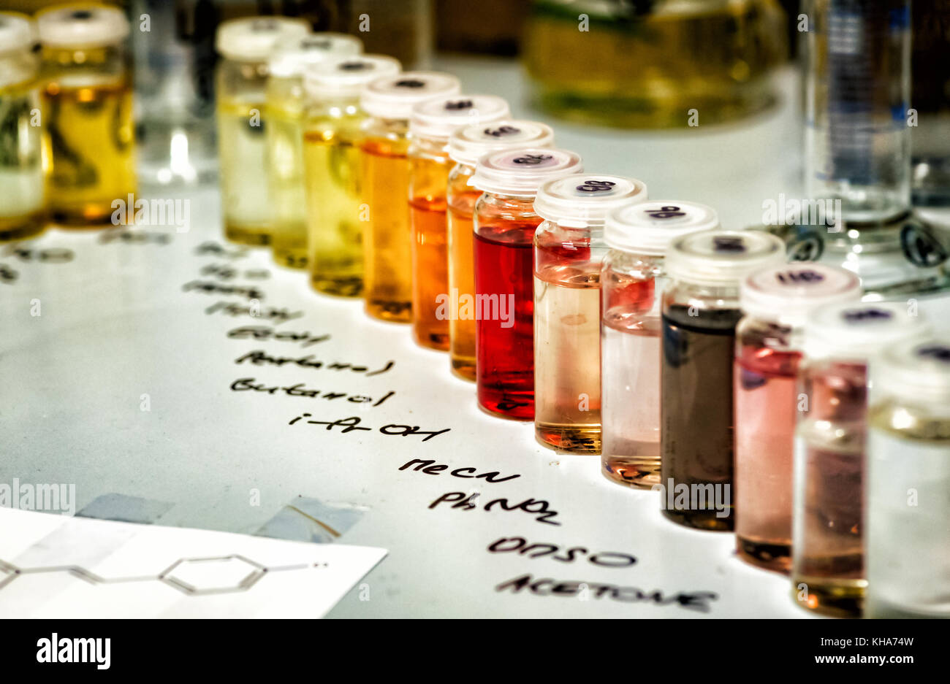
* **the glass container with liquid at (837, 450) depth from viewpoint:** 0.38 meters
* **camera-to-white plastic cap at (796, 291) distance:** 0.39 meters
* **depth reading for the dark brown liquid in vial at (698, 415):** 0.41 meters
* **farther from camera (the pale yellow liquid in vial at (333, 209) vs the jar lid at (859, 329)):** the pale yellow liquid in vial
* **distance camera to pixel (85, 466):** 0.45 meters
